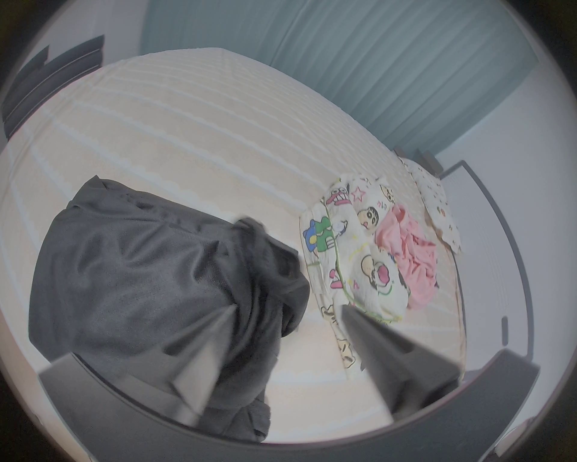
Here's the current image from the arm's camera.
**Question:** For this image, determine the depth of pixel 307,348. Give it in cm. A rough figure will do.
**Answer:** Somewhere near 16 centimeters.

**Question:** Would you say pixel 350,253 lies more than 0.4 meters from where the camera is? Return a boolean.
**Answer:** False

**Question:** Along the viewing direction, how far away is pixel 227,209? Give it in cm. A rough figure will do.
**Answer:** 19 centimeters or so.

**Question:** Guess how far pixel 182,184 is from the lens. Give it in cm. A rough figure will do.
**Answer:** I'd say 17 centimeters.

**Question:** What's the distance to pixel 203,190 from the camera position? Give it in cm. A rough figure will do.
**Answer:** The camera is 18 centimeters from pixel 203,190.

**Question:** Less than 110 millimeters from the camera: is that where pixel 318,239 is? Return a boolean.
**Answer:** False

